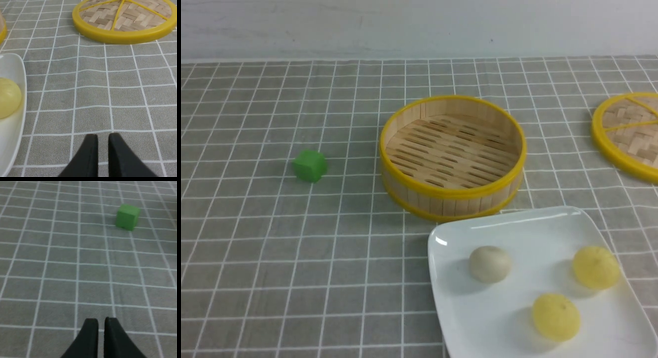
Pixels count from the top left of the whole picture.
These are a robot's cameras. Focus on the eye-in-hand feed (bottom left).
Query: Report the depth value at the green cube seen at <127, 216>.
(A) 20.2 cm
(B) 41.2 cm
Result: B
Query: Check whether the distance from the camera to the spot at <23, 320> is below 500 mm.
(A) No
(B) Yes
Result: B
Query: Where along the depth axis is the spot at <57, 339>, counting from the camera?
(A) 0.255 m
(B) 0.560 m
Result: A
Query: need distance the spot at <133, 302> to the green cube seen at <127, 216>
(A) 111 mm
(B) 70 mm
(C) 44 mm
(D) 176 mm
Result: D
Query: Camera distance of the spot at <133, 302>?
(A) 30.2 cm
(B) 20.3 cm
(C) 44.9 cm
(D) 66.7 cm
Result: A
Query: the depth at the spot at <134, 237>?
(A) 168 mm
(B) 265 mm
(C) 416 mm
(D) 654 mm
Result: C
